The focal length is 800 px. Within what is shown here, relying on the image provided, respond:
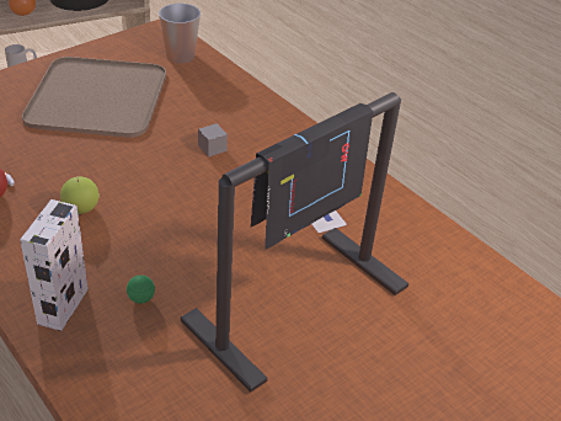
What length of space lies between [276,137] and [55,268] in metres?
0.589

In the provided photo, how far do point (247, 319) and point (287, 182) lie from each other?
27.7 centimetres

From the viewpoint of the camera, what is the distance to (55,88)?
1.604m

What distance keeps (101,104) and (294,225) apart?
0.680 meters

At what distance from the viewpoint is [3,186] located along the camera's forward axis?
1.315m

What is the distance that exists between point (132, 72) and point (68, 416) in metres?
0.850

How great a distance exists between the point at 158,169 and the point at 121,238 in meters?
0.189

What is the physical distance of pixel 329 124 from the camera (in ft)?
3.301

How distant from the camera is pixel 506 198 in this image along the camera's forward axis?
9.003 feet

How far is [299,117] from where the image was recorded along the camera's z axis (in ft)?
5.186

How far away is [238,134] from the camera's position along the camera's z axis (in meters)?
1.525

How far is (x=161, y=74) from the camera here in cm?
166.6

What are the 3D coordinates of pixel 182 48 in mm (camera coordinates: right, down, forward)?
(-208, -344, 1680)

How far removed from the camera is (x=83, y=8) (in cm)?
242.3

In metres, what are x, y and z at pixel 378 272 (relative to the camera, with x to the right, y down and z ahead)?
(0.151, 0.096, 1.254)

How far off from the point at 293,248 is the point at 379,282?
0.491 feet

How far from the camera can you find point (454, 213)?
8.757 feet

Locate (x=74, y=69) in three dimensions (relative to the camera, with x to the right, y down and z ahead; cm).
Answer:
(-43.7, -29.9, 166.1)
